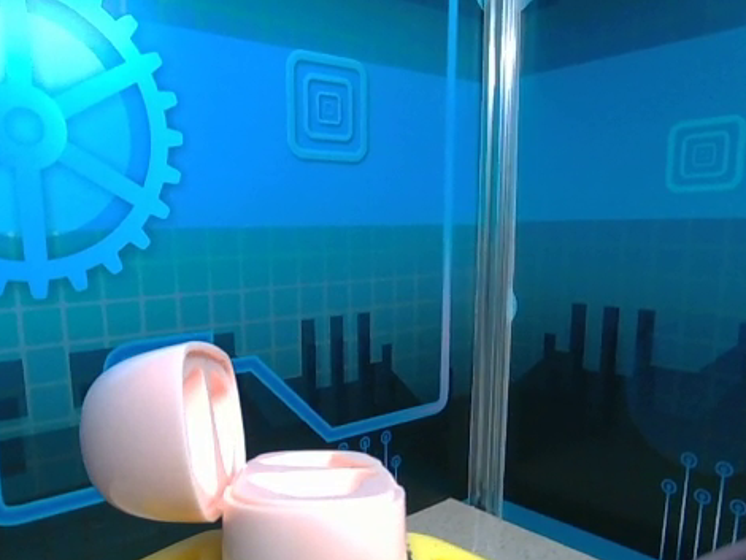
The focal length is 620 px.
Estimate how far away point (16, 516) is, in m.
0.557
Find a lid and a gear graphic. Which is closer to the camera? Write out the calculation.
Lid: pixel (162, 441), depth ≈ 7.2 cm
Gear graphic: pixel (21, 132), depth ≈ 52.2 cm
Compare the depths: 7.2 < 52.2
Closer: lid
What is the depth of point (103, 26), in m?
0.549
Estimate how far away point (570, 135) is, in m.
0.780
